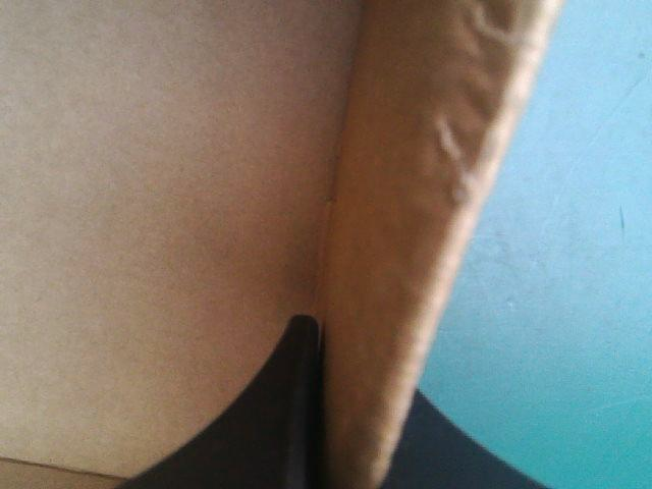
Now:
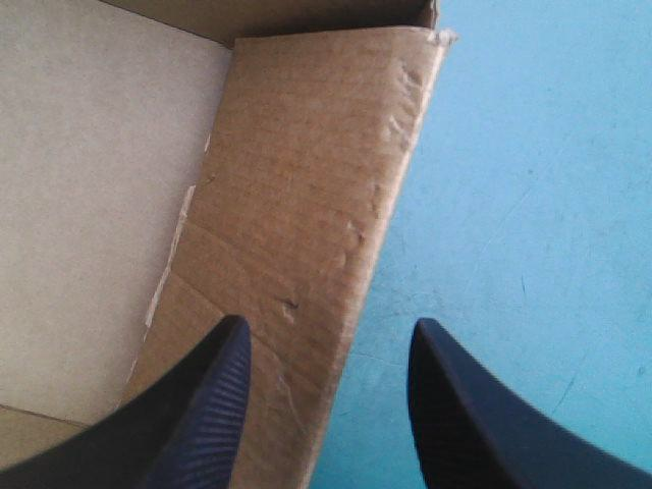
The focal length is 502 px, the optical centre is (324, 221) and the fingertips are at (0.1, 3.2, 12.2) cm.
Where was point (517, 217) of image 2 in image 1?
[618, 124]
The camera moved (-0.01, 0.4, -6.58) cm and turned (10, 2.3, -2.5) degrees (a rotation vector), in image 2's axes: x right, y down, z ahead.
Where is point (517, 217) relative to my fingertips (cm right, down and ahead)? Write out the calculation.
In image 1: (618, 124)
Lens distortion: small
Corrected for the turn = (618, 124) rotated by (-10, -2.3, 2.5) degrees = (589, 226)
Disparity in x = 589 - 517 = 72 px
Pixels from centre = 589 - 324 = 265 px
Depth = (focal length * move right - pixels from centre * move ahead) / disparity = (502 * (-0.01) - 265 * (-6.58)) / 72 = (-5.02 - (-1743.7)) / 72 = 1738.68 / 72 = 24.1 cm
Right of the camera = (x - centre x) * depth / focal length = (517 - 324) * 24.1 / 502 = 9.3 cm
Down from the camera = (y - centre y) * depth / focal length = (217 - 221) * 24.1 / 502 = -0.2 cm
Offset = (right, down, depth) - fingertips = (9.3, -0.2, 24.1) - (0.1, 3.2, 12.2) = (9.2, -3.4, 11.9) cm
Between the fingers? no
